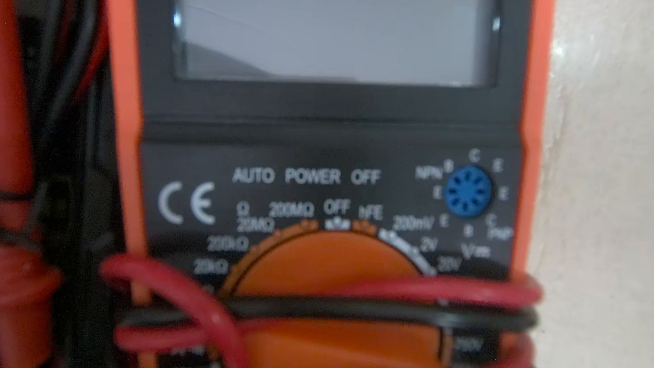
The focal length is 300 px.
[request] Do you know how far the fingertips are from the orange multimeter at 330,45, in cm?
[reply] 8 cm from the fingertips.
